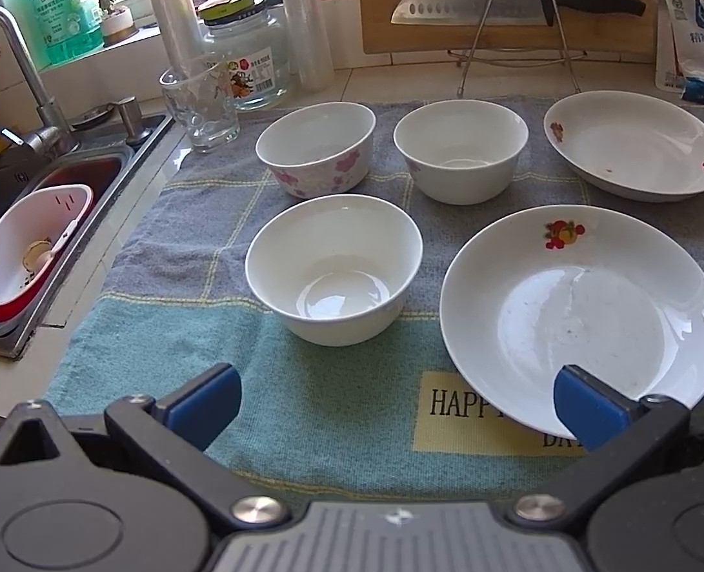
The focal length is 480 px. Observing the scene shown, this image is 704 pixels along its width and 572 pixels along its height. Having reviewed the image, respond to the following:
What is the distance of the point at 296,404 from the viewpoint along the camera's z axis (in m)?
0.292

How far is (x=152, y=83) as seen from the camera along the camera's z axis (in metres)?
0.683

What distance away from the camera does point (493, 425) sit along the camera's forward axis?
259 millimetres

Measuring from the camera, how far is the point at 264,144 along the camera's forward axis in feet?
1.392

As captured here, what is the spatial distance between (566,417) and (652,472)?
5.0 centimetres

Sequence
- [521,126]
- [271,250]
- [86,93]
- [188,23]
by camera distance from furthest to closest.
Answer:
[86,93], [188,23], [521,126], [271,250]

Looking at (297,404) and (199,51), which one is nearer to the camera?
(297,404)

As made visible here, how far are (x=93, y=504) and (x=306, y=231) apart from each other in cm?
28.8

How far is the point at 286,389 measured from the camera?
30.0cm

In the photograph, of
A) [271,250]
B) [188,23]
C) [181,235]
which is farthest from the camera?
[188,23]

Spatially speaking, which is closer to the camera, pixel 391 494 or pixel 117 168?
pixel 391 494

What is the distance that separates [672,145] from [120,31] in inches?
31.95

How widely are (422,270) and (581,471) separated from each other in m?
0.287

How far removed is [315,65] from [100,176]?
12.65 inches

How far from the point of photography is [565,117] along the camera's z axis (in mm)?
421

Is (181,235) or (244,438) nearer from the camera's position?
(244,438)

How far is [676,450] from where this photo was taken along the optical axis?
79mm

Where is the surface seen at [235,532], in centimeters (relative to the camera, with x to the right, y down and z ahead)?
(-1.7, 3.5, 6.2)

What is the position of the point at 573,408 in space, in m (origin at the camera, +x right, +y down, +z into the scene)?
(0.059, 0.034, 0.119)

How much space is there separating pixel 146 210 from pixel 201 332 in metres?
0.207

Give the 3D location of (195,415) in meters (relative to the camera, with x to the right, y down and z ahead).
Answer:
(-0.040, 0.033, 0.117)

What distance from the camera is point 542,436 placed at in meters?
0.248

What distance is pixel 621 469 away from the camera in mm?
67
